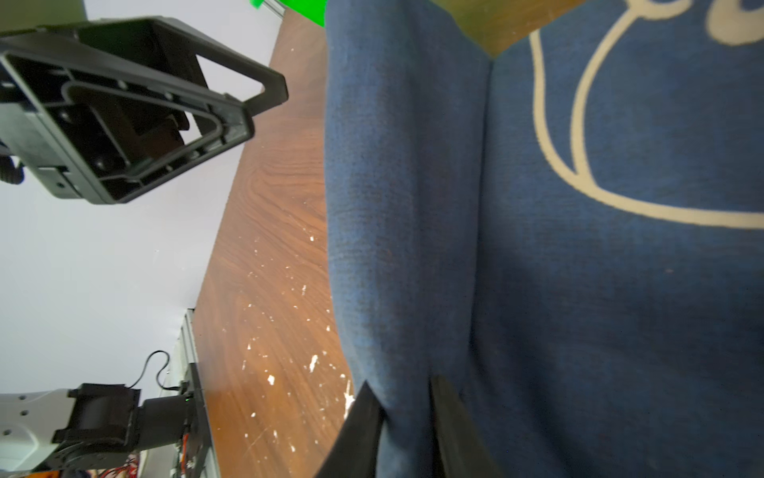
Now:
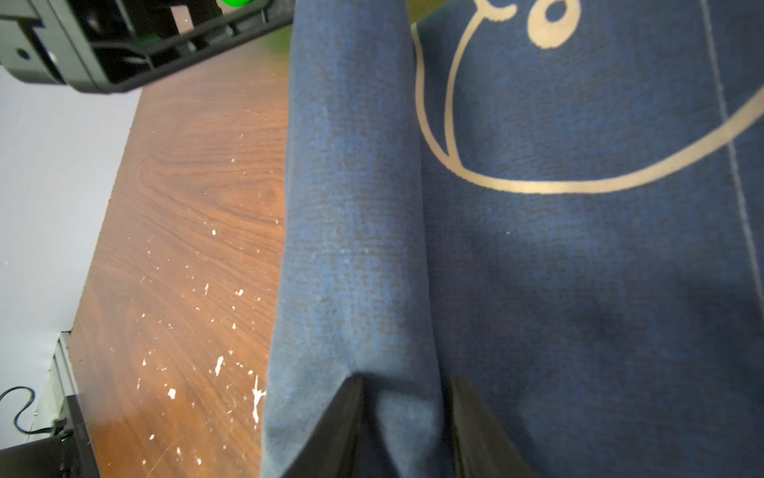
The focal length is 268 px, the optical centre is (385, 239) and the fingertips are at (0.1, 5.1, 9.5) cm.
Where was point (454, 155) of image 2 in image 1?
[585, 174]
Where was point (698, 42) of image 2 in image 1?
out of view
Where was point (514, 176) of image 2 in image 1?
[683, 203]
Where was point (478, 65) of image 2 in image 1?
[627, 71]
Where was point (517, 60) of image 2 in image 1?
[689, 62]
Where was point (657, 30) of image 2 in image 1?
out of view
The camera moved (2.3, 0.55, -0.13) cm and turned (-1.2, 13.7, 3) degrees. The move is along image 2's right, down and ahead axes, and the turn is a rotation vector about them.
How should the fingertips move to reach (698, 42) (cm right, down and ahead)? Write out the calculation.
Match in image 1: out of view, so can't triangulate
Depth ≈ 8.7 cm
Right of the camera ≈ 10.2 cm
Down from the camera ≈ -6.0 cm
From the fingertips = (right, down, depth) - fingertips = (10.2, -6.0, 8.7) - (0.1, 5.1, 9.5) = (10.1, -11.1, -0.8) cm
Would closing now pinch that exact spot? no
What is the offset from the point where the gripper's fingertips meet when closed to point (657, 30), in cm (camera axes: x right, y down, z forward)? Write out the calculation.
Match in image 1: out of view, so can't triangulate
Depth ≈ 9.2 cm
Right of the camera ≈ 9.4 cm
Down from the camera ≈ -6.7 cm
From the fingertips = (right, down, depth) - fingertips = (9.4, -6.7, 9.2) - (0.1, 5.1, 9.5) = (9.3, -11.8, -0.3) cm
Would closing now pinch that exact spot? no
